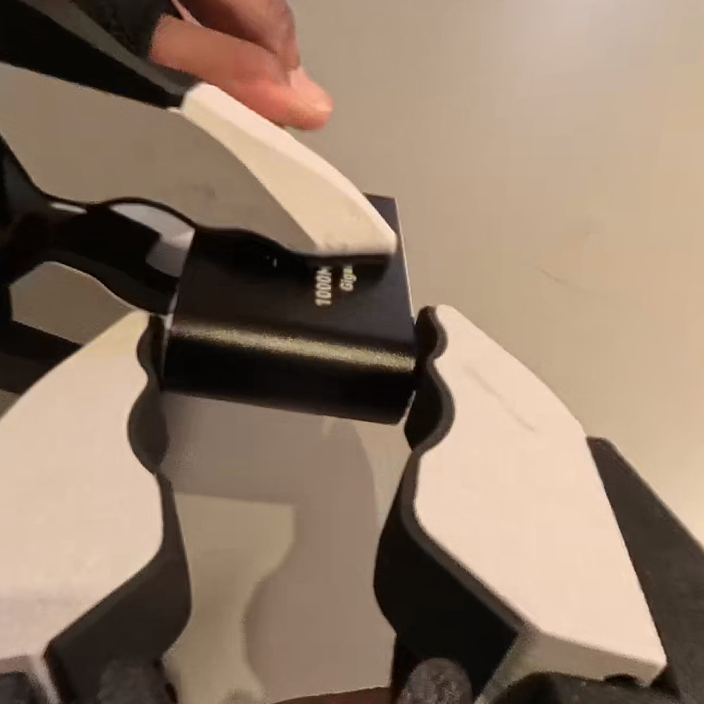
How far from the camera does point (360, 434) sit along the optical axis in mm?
200

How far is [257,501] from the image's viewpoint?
182 mm

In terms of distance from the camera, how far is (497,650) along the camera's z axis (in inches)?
2.57

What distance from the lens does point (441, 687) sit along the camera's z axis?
60mm

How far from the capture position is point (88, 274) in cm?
14.3

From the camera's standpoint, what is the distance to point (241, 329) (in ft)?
0.382

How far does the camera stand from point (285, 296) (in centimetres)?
12.5

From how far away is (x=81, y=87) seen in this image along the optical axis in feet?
0.373

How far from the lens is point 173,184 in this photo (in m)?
0.125
